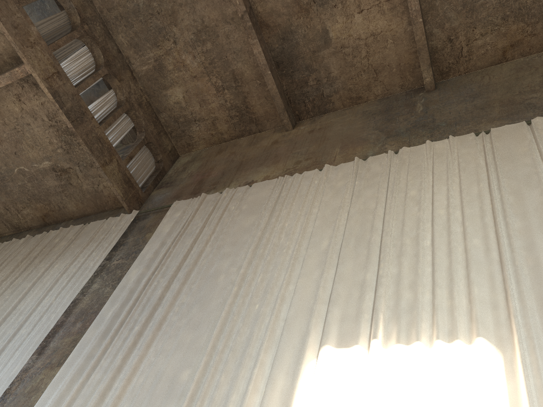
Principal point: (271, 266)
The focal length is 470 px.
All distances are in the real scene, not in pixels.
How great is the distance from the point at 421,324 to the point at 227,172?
6.75m

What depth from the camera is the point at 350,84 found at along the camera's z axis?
10.3 metres

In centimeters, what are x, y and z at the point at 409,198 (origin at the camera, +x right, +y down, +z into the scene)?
(199, -99, 676)

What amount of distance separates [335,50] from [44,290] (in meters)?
7.72

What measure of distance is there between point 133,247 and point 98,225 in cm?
181

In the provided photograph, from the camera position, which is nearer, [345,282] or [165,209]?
[345,282]

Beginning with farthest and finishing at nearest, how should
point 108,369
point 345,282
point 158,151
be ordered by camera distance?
point 158,151
point 108,369
point 345,282

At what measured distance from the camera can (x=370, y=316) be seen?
537 centimetres

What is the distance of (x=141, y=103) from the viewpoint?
11.5 metres

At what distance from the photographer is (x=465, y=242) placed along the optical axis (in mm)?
5604

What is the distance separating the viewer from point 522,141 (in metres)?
6.76

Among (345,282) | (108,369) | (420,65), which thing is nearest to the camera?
(345,282)

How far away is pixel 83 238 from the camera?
413 inches

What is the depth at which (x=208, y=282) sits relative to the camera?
280 inches

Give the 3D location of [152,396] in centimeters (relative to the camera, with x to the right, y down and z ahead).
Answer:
(-145, 159, 569)

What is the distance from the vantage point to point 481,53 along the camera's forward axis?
924 cm

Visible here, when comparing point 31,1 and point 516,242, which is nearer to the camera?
point 516,242

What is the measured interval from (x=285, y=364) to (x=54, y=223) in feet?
31.5

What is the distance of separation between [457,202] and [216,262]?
12.2ft

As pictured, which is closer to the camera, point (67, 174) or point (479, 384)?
point (479, 384)

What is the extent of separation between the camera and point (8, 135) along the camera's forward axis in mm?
10762

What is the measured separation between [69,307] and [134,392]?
11.3 feet

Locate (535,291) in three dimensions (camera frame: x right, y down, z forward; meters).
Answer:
(2.68, 0.26, 4.73)
